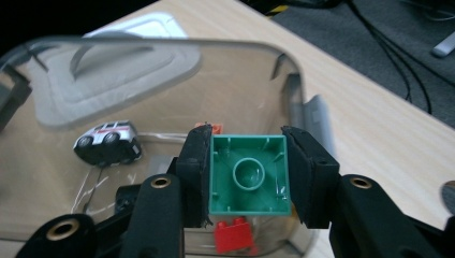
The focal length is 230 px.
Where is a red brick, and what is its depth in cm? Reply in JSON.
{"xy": [233, 235], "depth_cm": 19.4}
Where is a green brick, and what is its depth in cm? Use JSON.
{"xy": [248, 175], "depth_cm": 9.5}
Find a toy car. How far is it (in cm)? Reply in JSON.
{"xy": [107, 142], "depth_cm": 23.6}
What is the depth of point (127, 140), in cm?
24.1
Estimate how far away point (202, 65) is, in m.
0.360
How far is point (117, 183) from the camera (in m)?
0.263
